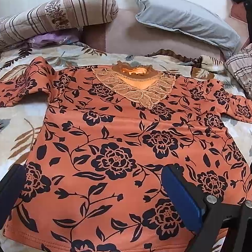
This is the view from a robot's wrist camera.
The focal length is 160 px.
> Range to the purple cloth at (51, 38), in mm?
approximately 512 mm
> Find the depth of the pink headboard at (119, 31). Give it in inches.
approximately 24.0 in
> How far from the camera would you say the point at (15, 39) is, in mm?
approximately 460 mm
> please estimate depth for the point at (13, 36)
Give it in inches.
approximately 17.3 in
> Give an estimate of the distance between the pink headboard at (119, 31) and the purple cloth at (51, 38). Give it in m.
approximately 0.291 m
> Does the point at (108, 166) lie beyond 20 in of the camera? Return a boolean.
false
